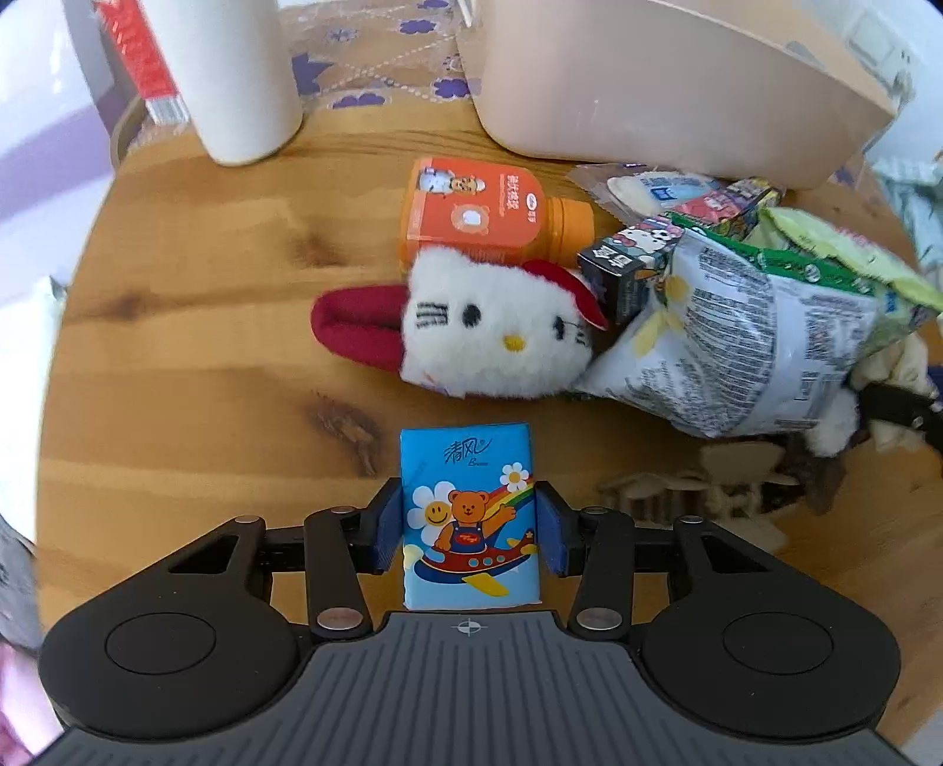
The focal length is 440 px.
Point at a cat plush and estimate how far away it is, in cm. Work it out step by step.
Position in the image: (466, 328)
Endpoints: (448, 395), (467, 257)
Apparent size = √((467 − 448)² + (395 − 257)²) = 139 px
True size ≈ 4.6 cm
Distance = focal length × true size / apparent size = 440 × 4.6 / 139 = 14.6 cm
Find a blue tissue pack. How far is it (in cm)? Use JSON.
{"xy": [470, 530], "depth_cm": 12.3}
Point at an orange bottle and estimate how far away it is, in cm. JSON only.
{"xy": [489, 211], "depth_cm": 15.2}
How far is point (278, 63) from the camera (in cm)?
15.1
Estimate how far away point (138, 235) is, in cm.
17.4
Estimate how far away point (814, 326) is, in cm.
10.2
